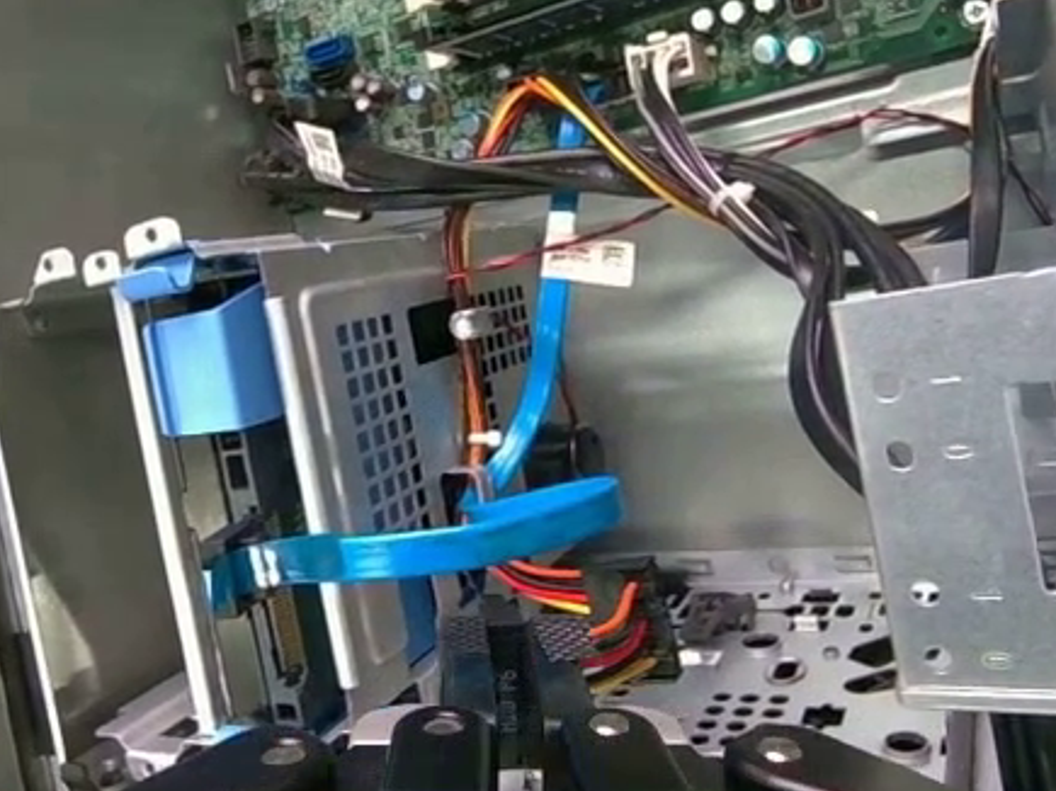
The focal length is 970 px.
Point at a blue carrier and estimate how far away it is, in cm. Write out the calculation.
Location: (207, 360)
Opposite edges: (203, 312), (223, 432)
Size in pixels = sqrt((223 - 203)^2 + (432 - 312)^2) = 122 px
Real size: about 2.6 cm
Distance = focal length * real size / size in pixels = 970 * 2.6 / 122 = 20.7 cm
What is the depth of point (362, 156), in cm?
26.8
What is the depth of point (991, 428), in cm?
13.1
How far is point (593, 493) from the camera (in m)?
0.180
